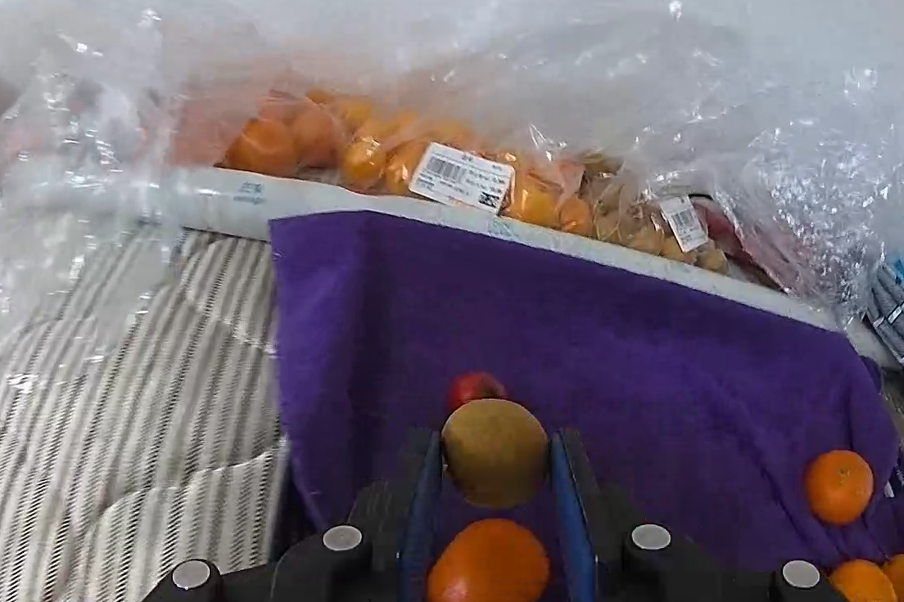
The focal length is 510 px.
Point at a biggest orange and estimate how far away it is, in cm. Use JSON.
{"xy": [485, 582], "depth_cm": 12.4}
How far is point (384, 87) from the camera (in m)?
0.309
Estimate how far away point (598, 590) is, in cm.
6.9
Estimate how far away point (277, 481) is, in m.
0.164
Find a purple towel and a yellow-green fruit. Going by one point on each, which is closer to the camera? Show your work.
Purple towel: pixel (699, 402), depth: about 24.5 cm
Yellow-green fruit: pixel (494, 446), depth: about 11.4 cm
Depths: 11.4 < 24.5
Closer to the camera: yellow-green fruit
